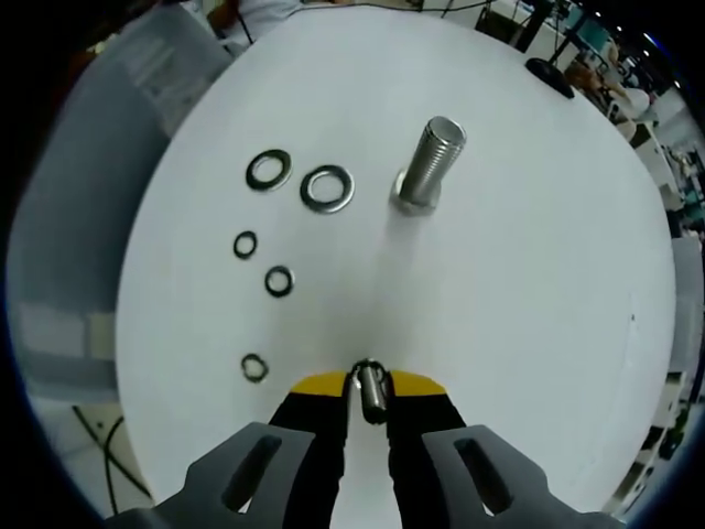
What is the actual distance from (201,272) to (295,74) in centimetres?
20.4

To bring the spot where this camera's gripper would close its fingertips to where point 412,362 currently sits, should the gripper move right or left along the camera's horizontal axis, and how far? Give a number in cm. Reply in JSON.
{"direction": "right", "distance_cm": 2.7}

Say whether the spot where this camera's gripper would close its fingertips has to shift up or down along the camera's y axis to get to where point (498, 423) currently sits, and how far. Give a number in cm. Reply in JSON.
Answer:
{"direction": "down", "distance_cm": 5.3}

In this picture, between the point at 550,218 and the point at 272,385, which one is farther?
the point at 550,218

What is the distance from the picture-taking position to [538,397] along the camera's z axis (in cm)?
12.6

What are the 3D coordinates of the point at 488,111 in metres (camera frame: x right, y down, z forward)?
(0.125, -0.155, 0.164)

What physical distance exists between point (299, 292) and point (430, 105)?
0.612ft

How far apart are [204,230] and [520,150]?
27.4 centimetres

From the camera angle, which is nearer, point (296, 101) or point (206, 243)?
point (206, 243)

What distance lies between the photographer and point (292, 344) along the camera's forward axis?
0.423 feet

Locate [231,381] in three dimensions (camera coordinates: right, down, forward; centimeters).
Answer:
(-8.5, 7.4, 12.4)

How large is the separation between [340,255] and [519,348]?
0.141 meters

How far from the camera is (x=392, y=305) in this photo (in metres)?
0.134

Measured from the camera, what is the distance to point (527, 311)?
0.136 m

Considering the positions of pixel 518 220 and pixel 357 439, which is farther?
pixel 518 220

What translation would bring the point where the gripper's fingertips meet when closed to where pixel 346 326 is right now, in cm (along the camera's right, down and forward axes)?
(-1.2, -2.9, 0.6)

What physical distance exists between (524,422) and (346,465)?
14.3cm

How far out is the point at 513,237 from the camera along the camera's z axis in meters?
0.144

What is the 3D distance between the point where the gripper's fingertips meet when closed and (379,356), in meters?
0.014

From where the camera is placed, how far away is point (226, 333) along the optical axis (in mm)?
128

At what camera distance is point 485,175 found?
0.494 feet

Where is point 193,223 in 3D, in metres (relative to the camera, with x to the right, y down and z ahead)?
(-0.125, -0.035, 0.138)

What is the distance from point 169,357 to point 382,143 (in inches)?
8.97

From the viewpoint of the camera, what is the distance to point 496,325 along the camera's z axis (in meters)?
0.134

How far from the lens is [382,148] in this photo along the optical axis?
150mm
